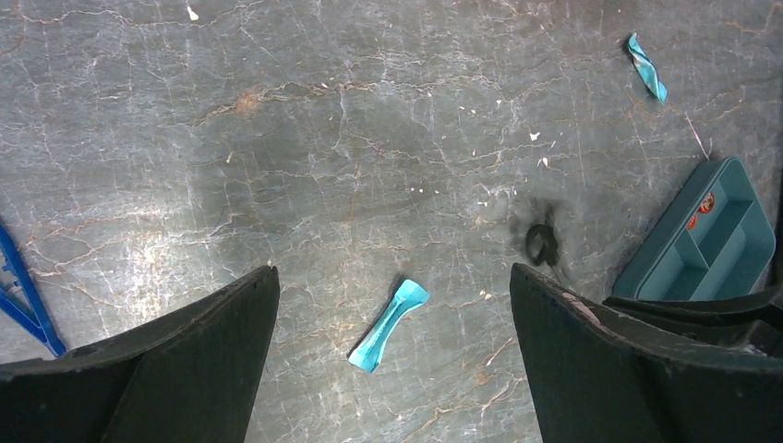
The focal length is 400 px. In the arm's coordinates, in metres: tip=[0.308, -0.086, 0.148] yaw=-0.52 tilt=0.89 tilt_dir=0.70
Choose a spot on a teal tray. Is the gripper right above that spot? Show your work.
Teal tray: pixel (703, 262)
Spot straight below the gripper: (315, 238)
Gap right in the image ~ 0.408 m
Gap up in the image ~ -0.042 m
Image right, in the arm's axes = (cos(yaw), sin(yaw)) = (cos(-0.52), sin(-0.52)) = (0.868, -0.497)
Image up, in the arm's axes = (-sin(yaw), cos(yaw)) = (0.497, 0.868)
Move = gap right * image right + gap up * image up = 0.408 * (0.868, -0.497) + (-0.042) * (0.497, 0.868) = (0.333, -0.239) m
Goal = tip + move = (0.308, -0.086) + (0.333, -0.239) = (0.641, -0.325) m
Length of the move = sqrt(0.333**2 + (-0.239)**2) = 0.410 m
Lined up (within 0.02 m)? 0.410 >= 0.02, so no
